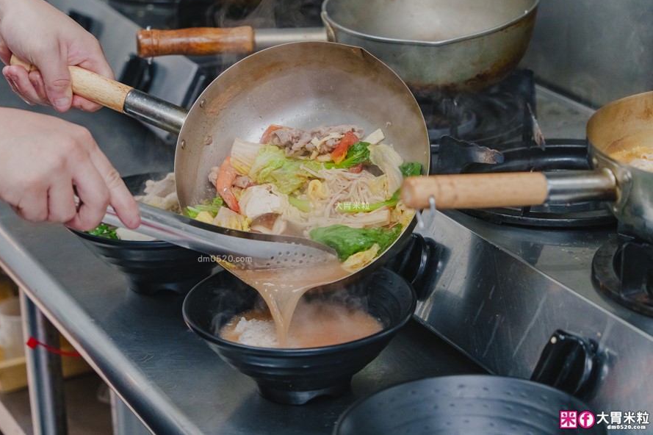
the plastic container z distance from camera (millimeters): 1641
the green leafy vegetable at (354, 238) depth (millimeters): 1057
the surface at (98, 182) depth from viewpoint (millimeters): 963
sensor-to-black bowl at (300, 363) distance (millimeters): 973
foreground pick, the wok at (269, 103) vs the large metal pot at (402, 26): wok
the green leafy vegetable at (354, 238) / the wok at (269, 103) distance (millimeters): 208
